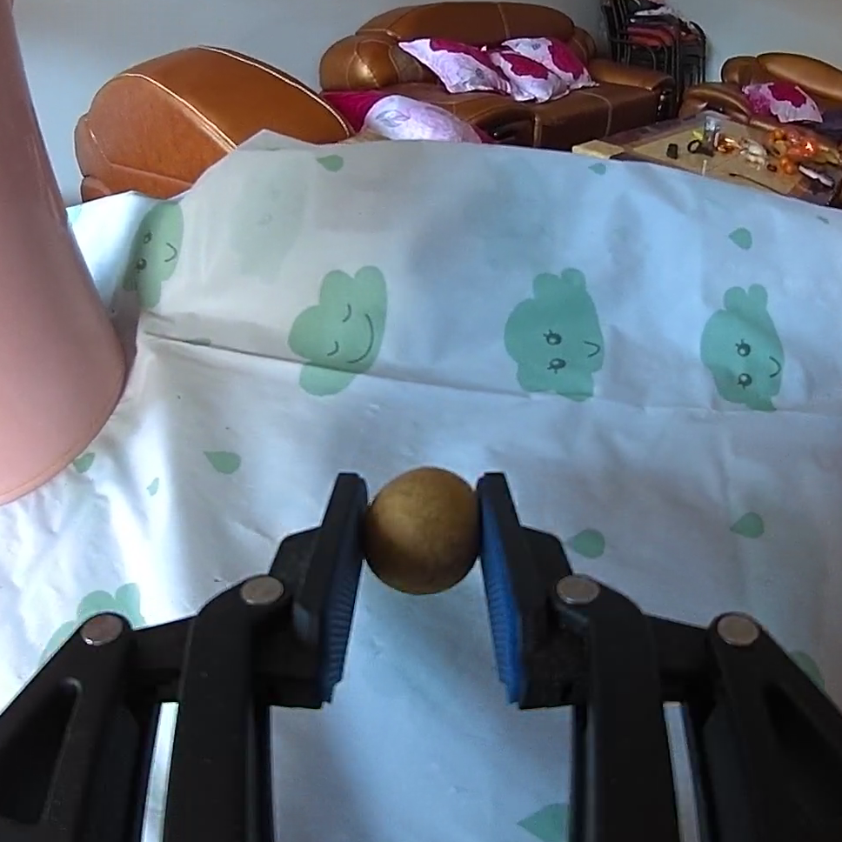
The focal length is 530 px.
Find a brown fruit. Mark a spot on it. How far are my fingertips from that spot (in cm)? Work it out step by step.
Where the fingertips would meet: at (418, 495), depth ≈ 13.1 cm
Brown fruit: at (423, 529), depth ≈ 10.1 cm
Ahead = object depth − fingertip depth = 10.1 − 13.1 = -3.0 cm
Right of the fingertips ≈ 0.1 cm
Down from the fingertips ≈ -0.1 cm
Straight-line distance = √(ahead² + right² + down²) = √((-3.0)² + 0.1² + (-0.1)²) = 3.0 cm
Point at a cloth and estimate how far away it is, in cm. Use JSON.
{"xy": [523, 249], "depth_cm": 23.9}
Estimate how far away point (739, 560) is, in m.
0.148
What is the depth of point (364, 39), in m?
2.164
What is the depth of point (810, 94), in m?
2.543
